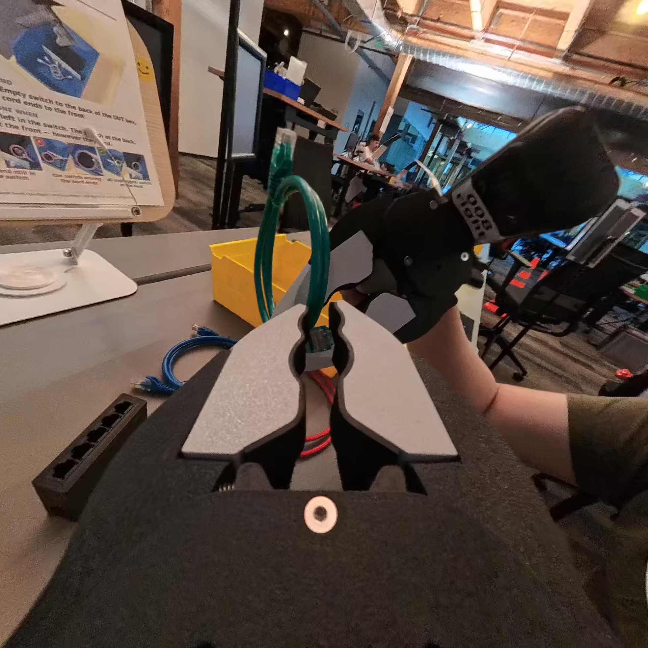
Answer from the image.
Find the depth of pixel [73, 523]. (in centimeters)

The camera is 21.2 centimeters from pixel [73, 523].

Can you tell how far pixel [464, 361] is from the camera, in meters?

Roughly 0.341 meters from the viewpoint.

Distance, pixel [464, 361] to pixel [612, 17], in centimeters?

Estimated: 602.2 centimeters.

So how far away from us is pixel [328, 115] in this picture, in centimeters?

I'd estimate 269.0 centimeters.

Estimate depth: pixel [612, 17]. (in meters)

Roughly 3.403 meters.

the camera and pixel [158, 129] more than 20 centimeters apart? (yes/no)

yes

